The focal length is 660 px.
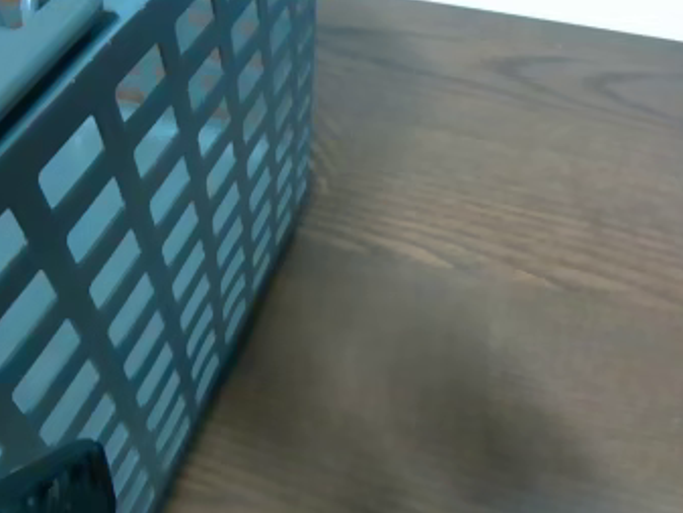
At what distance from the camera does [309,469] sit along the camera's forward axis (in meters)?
0.365

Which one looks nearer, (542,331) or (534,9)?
(542,331)

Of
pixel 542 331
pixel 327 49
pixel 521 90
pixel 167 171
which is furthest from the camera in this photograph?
pixel 327 49

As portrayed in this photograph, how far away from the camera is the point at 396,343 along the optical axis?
41.2 centimetres

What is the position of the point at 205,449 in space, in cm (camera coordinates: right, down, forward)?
(-7.4, 10.6, 37.6)

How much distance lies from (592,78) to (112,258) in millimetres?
498

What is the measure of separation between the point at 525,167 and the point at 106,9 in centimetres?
40.2

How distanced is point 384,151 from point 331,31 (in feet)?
0.586

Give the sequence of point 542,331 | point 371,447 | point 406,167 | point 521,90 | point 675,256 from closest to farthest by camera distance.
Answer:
point 371,447 < point 542,331 < point 675,256 < point 406,167 < point 521,90

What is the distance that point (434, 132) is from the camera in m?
0.538

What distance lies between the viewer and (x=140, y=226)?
22.5 centimetres

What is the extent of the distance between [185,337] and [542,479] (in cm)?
20.6

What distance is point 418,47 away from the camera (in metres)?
0.616

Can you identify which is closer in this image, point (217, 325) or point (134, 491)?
point (134, 491)

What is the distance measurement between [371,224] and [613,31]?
14.06 inches

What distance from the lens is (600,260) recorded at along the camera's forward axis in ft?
1.464

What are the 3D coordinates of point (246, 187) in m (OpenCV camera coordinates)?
(-0.044, -0.033, 0.320)

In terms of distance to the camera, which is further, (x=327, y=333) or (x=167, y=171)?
(x=327, y=333)

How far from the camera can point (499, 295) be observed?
1.418 feet

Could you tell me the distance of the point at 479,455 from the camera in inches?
14.37

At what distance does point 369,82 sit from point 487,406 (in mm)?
320

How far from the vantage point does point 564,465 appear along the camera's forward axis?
0.358 m

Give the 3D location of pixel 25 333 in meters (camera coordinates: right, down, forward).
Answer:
(-0.082, 0.020, 0.182)
